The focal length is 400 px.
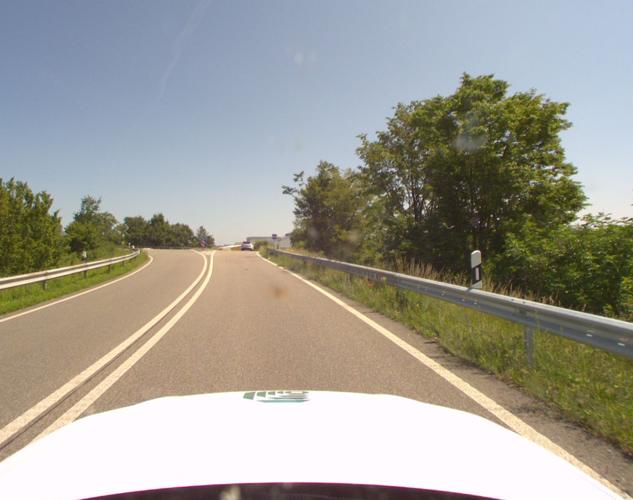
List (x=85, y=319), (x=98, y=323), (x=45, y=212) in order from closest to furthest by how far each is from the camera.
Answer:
(x=98, y=323) → (x=85, y=319) → (x=45, y=212)

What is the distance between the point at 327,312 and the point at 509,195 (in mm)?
7744

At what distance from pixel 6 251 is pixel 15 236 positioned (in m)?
1.46

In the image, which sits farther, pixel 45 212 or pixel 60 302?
pixel 45 212

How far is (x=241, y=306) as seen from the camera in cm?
930

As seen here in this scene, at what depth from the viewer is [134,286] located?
1427 centimetres

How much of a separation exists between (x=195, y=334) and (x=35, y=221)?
15359 millimetres

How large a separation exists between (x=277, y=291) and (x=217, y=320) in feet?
14.9

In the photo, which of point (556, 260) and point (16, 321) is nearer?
point (16, 321)

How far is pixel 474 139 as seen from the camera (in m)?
12.9

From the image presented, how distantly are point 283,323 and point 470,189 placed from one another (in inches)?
429

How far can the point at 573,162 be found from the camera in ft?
53.8

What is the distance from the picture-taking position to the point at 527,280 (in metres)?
11.4

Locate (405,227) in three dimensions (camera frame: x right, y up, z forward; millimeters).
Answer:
(3496, 911, 16797)

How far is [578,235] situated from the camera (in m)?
9.89

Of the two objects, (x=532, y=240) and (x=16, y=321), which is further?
(x=532, y=240)

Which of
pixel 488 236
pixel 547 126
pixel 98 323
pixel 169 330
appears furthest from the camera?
pixel 488 236

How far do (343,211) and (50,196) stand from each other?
20.9 m

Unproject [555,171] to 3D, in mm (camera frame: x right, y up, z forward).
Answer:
(7952, 2650, 14569)

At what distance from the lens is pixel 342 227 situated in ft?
111

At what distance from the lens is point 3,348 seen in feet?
19.0

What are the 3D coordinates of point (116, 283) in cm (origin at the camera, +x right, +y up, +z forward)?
(-804, -133, 1531)

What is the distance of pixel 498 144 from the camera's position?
1408cm
